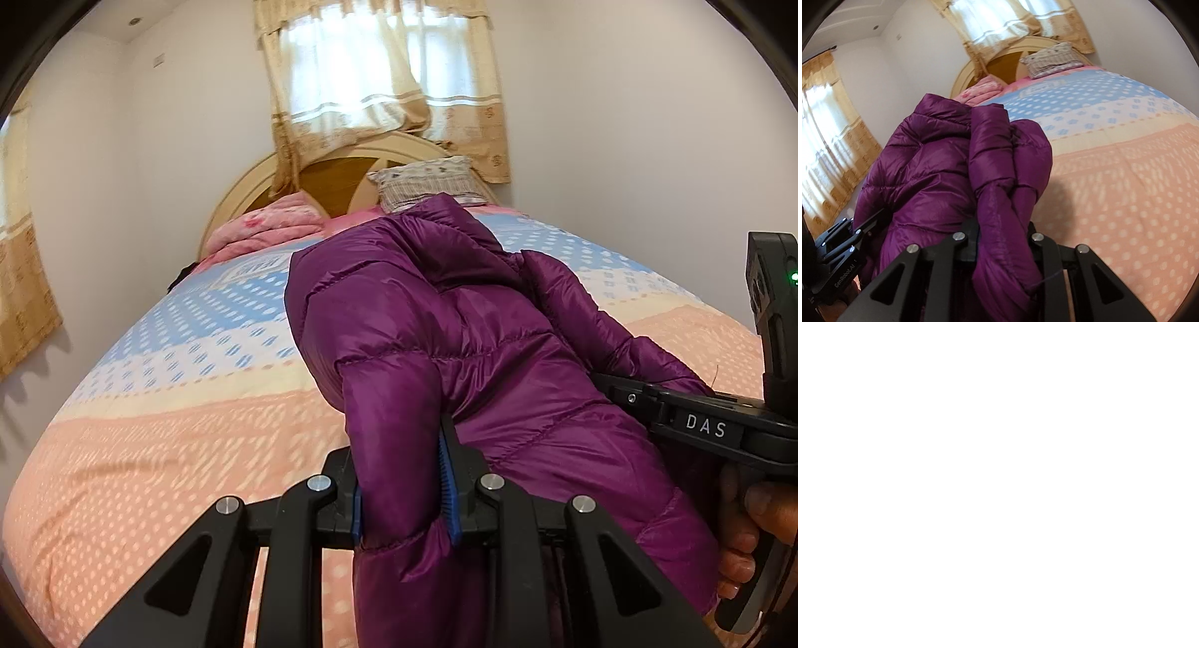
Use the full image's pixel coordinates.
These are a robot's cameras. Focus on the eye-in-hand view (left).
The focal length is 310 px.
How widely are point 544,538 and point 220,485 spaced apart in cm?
29.7

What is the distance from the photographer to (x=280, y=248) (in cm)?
114.3

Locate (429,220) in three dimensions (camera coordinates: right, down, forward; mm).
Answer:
(17, -77, 182)

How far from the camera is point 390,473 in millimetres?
87

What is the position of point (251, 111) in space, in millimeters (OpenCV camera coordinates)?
(-900, -1387, 1270)

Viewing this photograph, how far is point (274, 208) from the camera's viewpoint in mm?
1295

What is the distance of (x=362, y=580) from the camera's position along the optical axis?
0.251 feet

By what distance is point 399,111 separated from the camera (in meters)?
1.370

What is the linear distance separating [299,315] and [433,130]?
189.8 cm

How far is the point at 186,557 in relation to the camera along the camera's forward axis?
4.3 centimetres

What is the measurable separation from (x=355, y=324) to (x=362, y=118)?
178.4 centimetres

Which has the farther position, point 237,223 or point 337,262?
point 237,223

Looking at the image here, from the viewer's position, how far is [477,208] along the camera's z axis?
1390 millimetres

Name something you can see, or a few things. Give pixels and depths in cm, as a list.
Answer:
- puffy purple quilted jacket (449, 349): 13.4 cm
- dotted bedspread (150, 399): 37.3 cm

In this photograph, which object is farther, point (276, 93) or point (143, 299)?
point (143, 299)

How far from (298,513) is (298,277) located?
13.1 centimetres

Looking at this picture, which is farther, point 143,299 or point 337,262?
point 143,299

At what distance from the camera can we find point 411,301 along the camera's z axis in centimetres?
13.5
